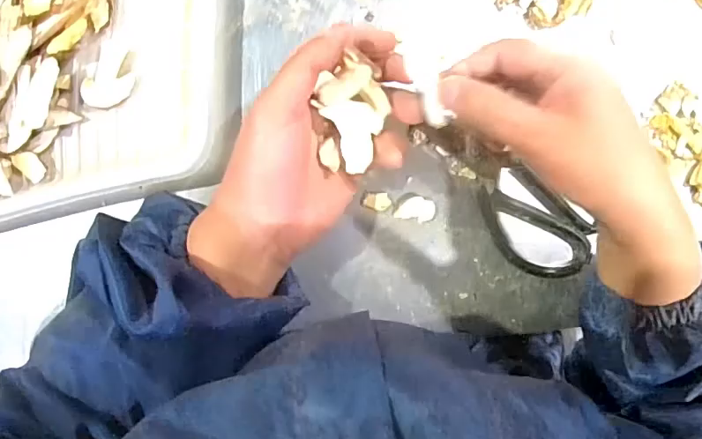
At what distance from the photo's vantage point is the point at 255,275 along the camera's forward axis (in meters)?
0.307

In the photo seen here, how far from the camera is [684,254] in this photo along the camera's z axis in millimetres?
244

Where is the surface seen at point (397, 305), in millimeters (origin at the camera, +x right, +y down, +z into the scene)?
(33, 60, 375)

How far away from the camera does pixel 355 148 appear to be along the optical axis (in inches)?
12.71

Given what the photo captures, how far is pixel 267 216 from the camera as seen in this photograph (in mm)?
290

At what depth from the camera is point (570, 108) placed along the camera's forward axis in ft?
0.788

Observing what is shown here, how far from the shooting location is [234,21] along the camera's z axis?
35.5 centimetres

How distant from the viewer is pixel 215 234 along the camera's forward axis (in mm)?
293

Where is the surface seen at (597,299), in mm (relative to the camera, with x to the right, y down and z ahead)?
(145, 46, 295)

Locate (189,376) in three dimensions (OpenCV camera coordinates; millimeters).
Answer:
(-77, 66, 234)

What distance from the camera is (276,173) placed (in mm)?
285

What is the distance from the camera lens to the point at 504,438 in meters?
0.178

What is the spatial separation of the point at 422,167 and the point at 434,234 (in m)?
0.048
